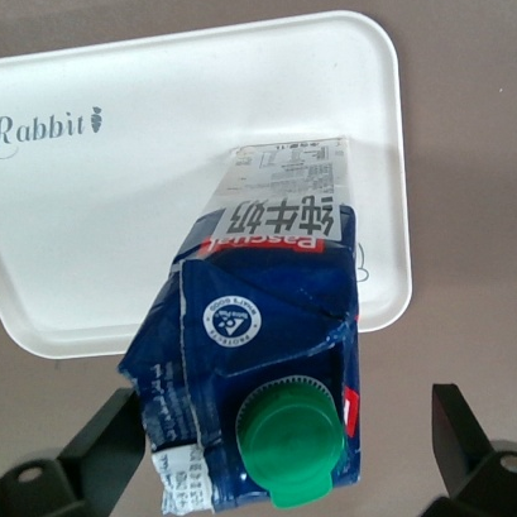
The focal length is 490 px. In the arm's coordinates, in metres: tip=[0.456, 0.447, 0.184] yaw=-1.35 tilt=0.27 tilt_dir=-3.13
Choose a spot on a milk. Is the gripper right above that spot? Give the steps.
Milk: at (261, 346)
Where the gripper would land: (288, 393)
Gap right in the image ≈ -0.006 m
Gap up in the image ≈ 0.027 m
Image right, in the arm's axes = (cos(yaw), sin(yaw)) = (cos(-1.35), sin(-1.35)) = (0.219, -0.976)
Image up, in the arm's axes = (-sin(yaw), cos(yaw)) = (0.976, 0.219)
Move = gap right × image right + gap up × image up = -0.006 × (0.219, -0.976) + 0.027 × (0.976, 0.219) = (0.025, 0.012) m
Goal = tip + move = (0.456, 0.447) + (0.025, 0.012) = (0.481, 0.459) m
Length of the move = √(0.025² + 0.012²) = 0.028 m
Lined up (within 0.02 m)? 0.028 ≥ 0.02, so no
